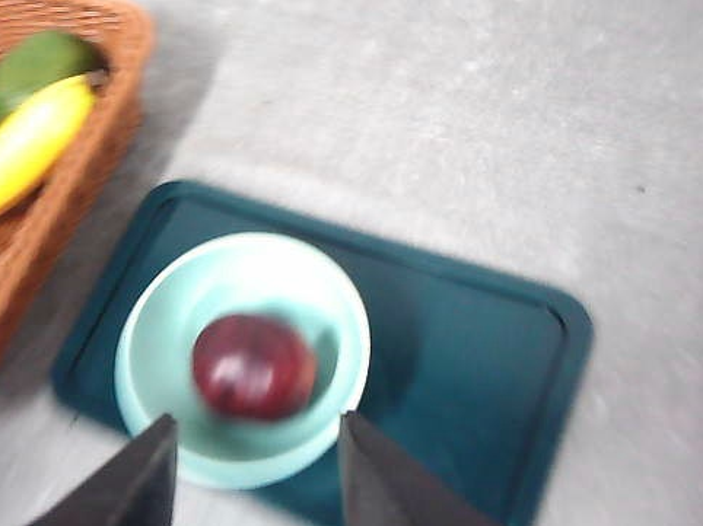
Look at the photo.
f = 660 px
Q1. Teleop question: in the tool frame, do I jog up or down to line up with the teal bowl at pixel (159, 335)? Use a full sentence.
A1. In the gripper frame, pointing straight at the teal bowl at pixel (159, 335) requires the gripper to move down.

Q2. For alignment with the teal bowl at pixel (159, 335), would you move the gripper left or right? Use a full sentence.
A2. Horizontally, the teal bowl at pixel (159, 335) is offset from the gripper to the left.

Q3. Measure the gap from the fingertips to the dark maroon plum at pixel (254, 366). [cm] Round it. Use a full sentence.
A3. The gap between the jaw tips and the dark maroon plum at pixel (254, 366) is about 18 centimetres.

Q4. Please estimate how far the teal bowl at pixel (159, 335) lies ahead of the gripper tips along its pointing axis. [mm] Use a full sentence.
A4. Depth-wise, along the approach, the teal bowl at pixel (159, 335) lies in front of the fingers by 201 millimetres.

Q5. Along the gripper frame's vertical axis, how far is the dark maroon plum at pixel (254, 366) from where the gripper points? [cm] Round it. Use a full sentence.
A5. The up/down move of the end effector in its own frame that lines it up with the dark maroon plum at pixel (254, 366) is 8 centimetres down.

